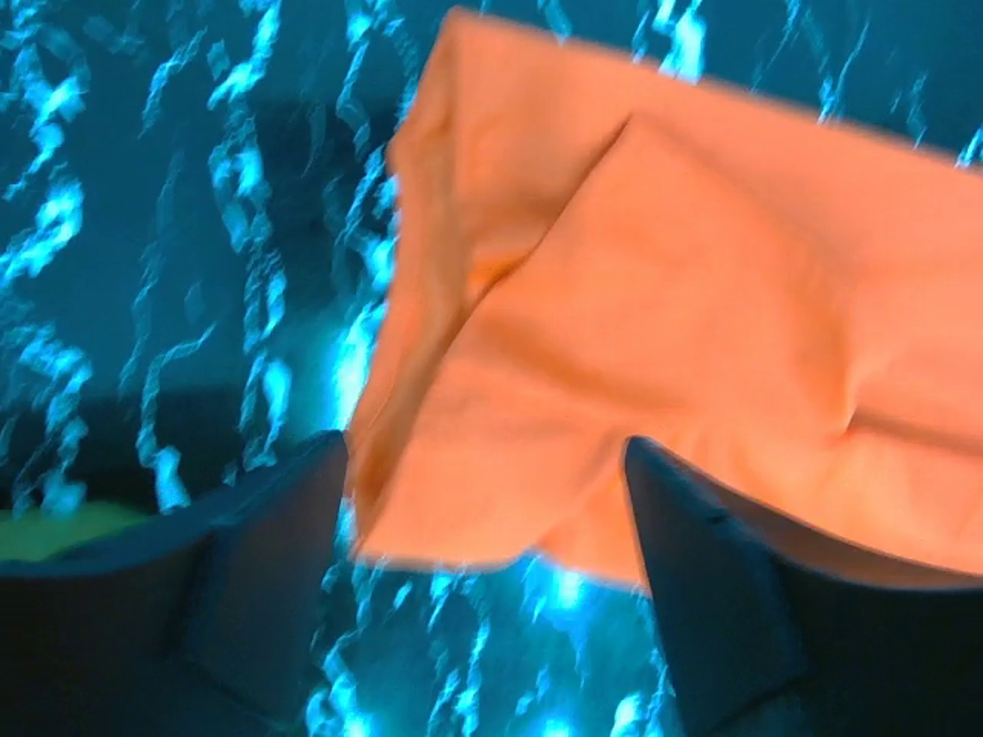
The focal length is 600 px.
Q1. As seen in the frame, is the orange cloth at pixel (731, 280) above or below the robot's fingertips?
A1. above

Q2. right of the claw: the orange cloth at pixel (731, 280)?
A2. yes

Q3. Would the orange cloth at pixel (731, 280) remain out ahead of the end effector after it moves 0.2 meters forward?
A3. no

